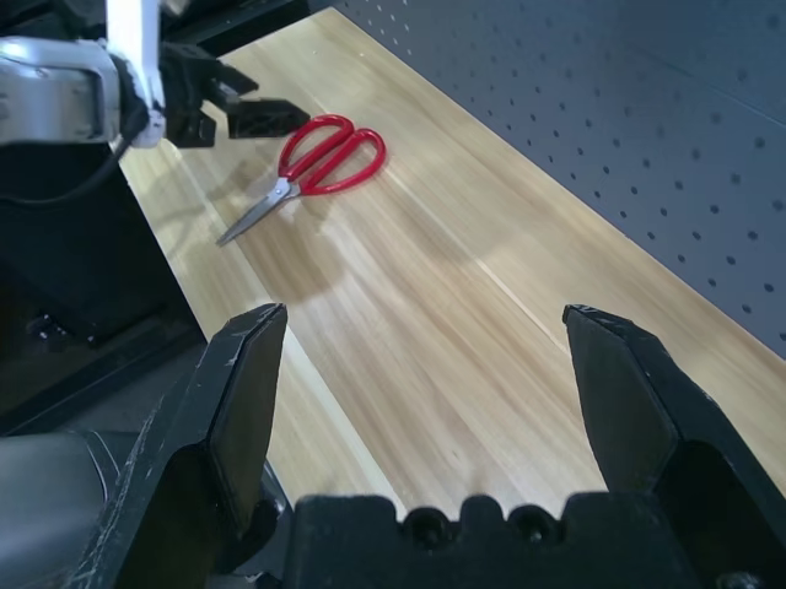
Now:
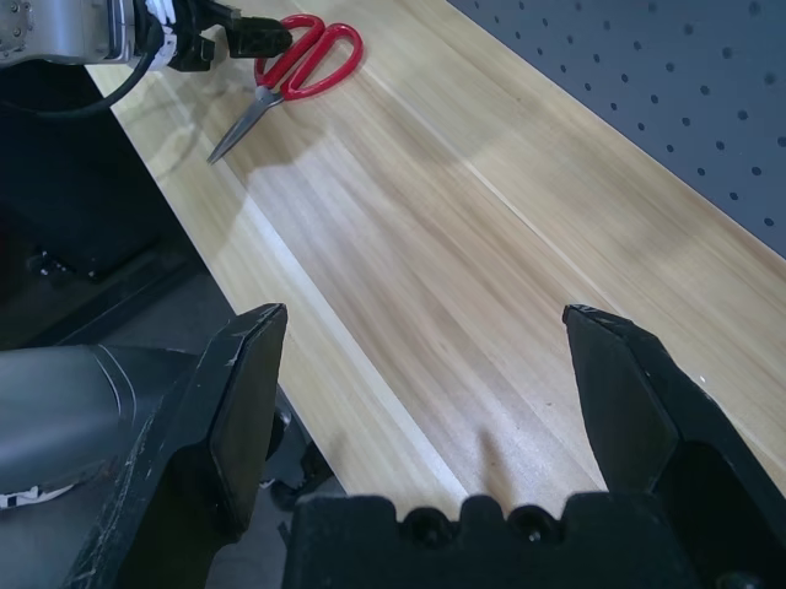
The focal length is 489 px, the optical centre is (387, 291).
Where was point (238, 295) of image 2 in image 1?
hidden
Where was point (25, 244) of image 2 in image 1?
[28, 305]
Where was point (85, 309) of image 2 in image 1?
[80, 375]
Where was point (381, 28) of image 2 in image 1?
[398, 129]
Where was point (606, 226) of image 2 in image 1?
hidden
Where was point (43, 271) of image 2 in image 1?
[42, 334]
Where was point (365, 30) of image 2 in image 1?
[386, 133]
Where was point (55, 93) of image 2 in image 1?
[80, 170]
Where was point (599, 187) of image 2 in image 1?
[612, 293]
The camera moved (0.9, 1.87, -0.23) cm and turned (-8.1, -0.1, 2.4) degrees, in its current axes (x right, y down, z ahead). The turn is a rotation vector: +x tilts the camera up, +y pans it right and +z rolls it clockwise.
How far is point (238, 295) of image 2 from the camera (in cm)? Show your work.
Match in image 1: hidden, so can't triangulate
Depth ~ 32.1 cm
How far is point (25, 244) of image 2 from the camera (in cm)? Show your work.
Match in image 1: (28, 305)
Lens distortion: small
With the camera's turn undone = (28, 305) rotated by (8.1, 0.1, -2.4) degrees = (27, 251)
Parallax in y = 251 - 244 = 7 px, too small to triangulate
Depth ~ 112.6 cm
